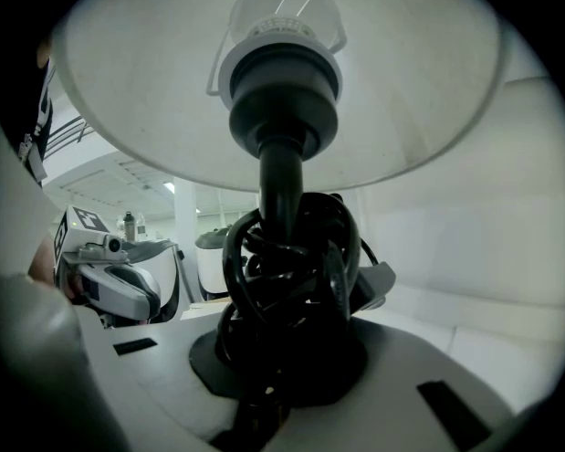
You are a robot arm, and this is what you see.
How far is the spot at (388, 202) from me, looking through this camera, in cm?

About 32.1 cm

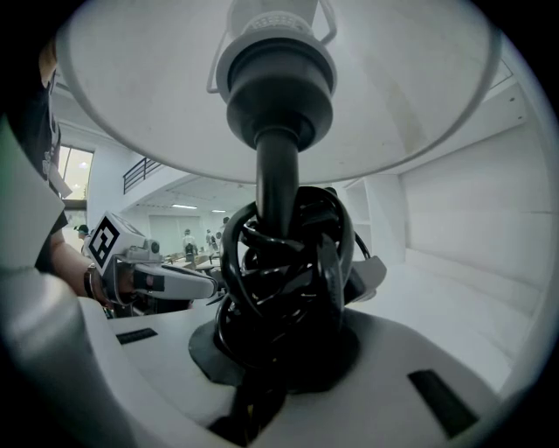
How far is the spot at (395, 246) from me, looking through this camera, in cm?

About 60.1 cm

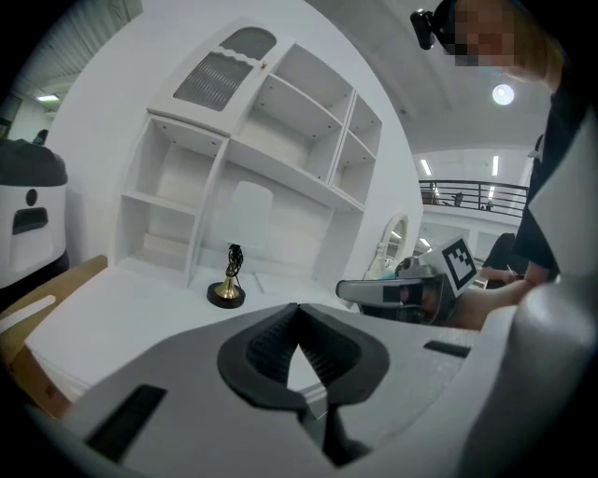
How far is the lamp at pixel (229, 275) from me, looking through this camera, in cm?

About 41.6 cm

